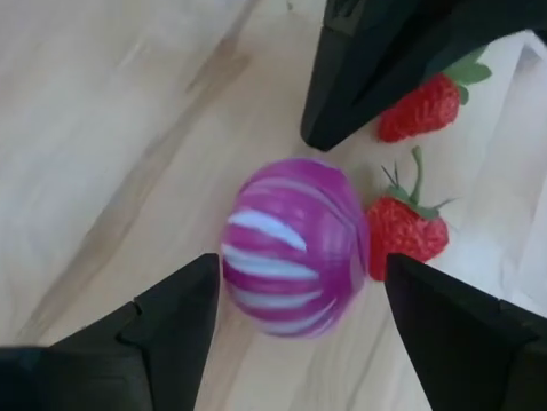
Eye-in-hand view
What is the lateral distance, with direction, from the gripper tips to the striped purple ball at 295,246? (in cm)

left: 0.4 centimeters

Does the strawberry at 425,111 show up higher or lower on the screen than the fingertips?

higher

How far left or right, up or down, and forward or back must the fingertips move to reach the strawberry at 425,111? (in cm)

right: 5.2 centimeters, up: 4.1 centimeters and forward: 5.9 centimeters

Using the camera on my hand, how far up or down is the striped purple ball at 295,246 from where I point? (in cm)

up: 1.3 centimeters

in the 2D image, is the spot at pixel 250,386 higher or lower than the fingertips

lower

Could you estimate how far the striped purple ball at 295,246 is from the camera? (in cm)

9.7 centimeters

